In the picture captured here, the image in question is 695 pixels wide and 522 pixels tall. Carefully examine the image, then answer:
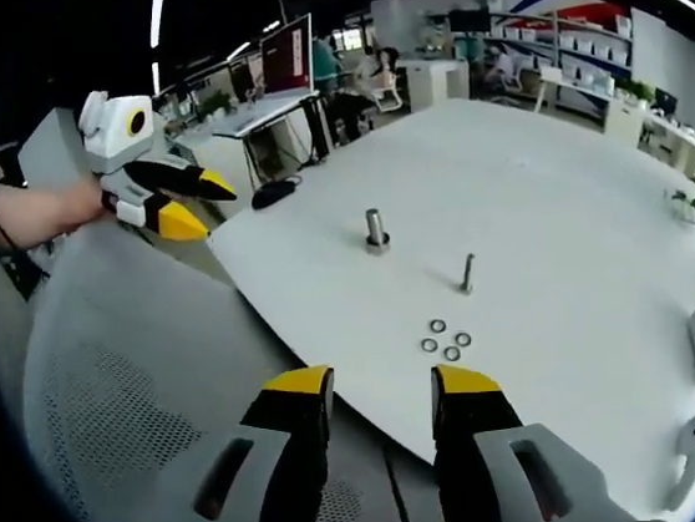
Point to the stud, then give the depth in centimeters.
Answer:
[467, 273], 27.8 centimeters

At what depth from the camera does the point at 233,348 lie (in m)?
0.32

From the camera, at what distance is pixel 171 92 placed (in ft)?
10.28

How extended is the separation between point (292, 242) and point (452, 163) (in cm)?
38.6

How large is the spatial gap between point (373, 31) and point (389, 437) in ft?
20.08

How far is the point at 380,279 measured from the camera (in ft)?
1.14

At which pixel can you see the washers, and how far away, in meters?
(452, 354), 0.251 meters

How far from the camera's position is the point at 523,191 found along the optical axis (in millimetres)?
411

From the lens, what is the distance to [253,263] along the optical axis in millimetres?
438

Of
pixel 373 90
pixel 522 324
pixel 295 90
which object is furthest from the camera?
pixel 373 90

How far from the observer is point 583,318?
0.719 feet

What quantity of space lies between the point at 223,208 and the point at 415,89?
9.258ft

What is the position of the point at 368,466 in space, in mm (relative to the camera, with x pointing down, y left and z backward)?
(190, -14, -188)

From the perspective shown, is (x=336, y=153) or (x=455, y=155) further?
(x=336, y=153)

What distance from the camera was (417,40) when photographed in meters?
3.79

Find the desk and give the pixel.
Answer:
(576, 189)

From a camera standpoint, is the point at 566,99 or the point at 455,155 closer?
the point at 455,155

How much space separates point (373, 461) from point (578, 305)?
0.979 feet

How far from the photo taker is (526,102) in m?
2.96

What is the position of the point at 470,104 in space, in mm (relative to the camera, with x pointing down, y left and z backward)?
(-683, -520, -906)
